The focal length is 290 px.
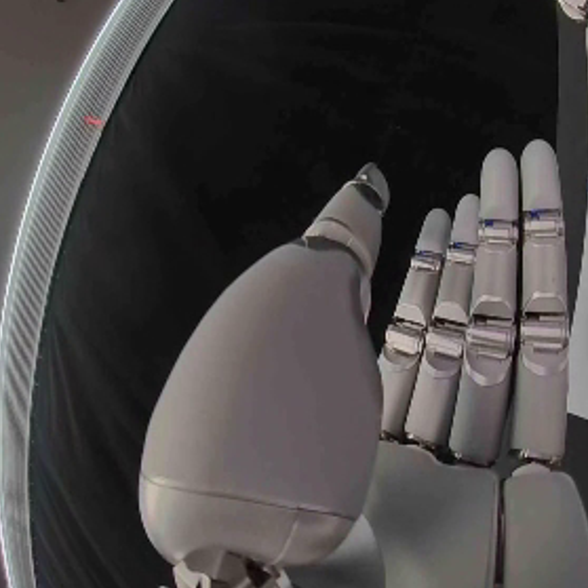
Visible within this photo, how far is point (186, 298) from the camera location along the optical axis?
754 millimetres

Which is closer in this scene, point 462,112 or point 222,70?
point 462,112

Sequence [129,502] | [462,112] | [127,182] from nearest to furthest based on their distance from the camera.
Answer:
[462,112]
[129,502]
[127,182]

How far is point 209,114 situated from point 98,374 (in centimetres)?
77.3

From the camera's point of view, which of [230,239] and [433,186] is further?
[230,239]

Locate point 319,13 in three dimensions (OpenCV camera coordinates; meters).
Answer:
(0.053, -0.743, 0.771)

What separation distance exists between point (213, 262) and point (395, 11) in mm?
814

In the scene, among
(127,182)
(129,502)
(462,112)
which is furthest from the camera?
(127,182)

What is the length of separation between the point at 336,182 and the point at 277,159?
177mm

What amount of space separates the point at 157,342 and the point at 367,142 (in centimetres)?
70.7

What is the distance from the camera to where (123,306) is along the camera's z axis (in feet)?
2.769

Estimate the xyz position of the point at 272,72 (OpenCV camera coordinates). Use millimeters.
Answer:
(-83, -542, 784)

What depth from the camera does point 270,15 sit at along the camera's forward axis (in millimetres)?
842

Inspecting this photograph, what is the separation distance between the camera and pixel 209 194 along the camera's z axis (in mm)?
784

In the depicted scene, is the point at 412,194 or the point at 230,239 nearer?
the point at 412,194

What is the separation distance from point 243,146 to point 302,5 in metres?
0.495

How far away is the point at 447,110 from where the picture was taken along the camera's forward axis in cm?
58.3

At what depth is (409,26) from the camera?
65.3 centimetres

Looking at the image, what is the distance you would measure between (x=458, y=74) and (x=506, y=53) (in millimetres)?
178

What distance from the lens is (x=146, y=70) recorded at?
1054mm

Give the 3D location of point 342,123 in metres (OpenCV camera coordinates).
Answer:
(0.116, -0.352, 0.677)

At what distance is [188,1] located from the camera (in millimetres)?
1065

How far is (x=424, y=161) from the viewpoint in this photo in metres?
0.589
